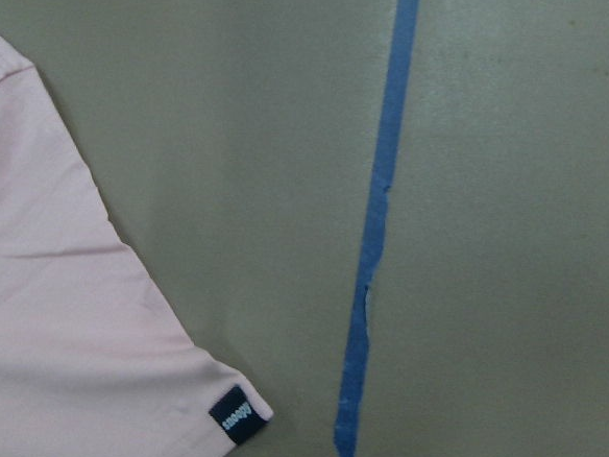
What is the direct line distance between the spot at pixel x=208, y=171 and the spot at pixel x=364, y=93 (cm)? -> Going straight from the spot at pixel x=208, y=171 to the spot at pixel x=364, y=93 covers 8cm.
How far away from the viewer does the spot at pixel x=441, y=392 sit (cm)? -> The camera is separated from the spot at pixel x=441, y=392 by 21cm.
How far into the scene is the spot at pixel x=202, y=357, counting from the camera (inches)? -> The camera sees the spot at pixel x=202, y=357 at a depth of 9in.
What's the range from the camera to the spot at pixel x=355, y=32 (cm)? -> Measured from the camera, the spot at pixel x=355, y=32 is 23cm away.
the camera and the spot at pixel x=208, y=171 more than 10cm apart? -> Yes.
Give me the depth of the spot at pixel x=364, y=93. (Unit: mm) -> The depth of the spot at pixel x=364, y=93 is 229mm.
